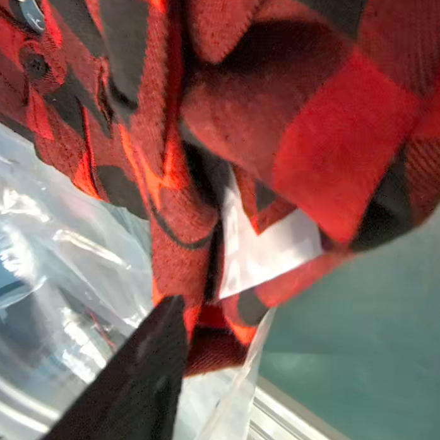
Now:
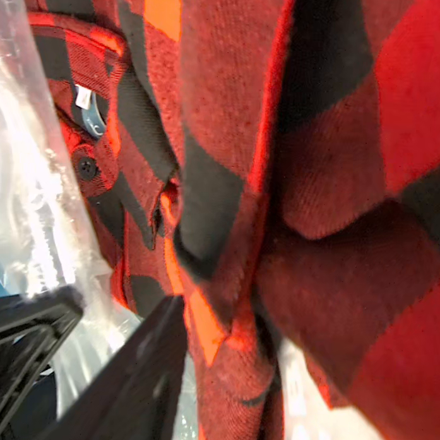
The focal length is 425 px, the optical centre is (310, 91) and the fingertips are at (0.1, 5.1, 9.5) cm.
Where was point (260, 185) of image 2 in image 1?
[163, 5]
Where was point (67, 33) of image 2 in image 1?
out of view
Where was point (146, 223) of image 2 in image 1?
[97, 108]
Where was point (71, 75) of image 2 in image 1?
out of view
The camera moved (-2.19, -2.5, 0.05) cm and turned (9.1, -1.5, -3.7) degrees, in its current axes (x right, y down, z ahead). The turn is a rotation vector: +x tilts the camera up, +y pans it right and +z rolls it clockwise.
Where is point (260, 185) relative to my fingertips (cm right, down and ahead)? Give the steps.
Same point in image 1: (163, 5)
Lens distortion: small, but non-square pixels can throw off triangulation
Depth by eye ≈ 9.5 cm
Right of the camera = (x - centre x) · depth / focal length = (260 - 310) · 9.5 / 425 = -1.1 cm
Down from the camera = (y - centre y) · depth / focal length = (185 - 91) · 9.5 / 425 = 2.1 cm
Offset = (right, down, depth) - fingertips = (-1.1, 2.1, 9.5) - (0.1, 5.1, 9.5) = (-1.2, -3.0, 0.0) cm
Between the fingers? no
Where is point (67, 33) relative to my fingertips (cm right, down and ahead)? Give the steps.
Same point in image 1: out of view, so can't triangulate
Depth by eye ≈ 19.9 cm
Right of the camera ≈ -11.4 cm
Down from the camera ≈ -2.5 cm
Offset = (right, down, depth) - fingertips = (-11.4, -2.5, 19.9) - (0.1, 5.1, 9.5) = (-11.5, -7.6, 10.4) cm
Between the fingers? no
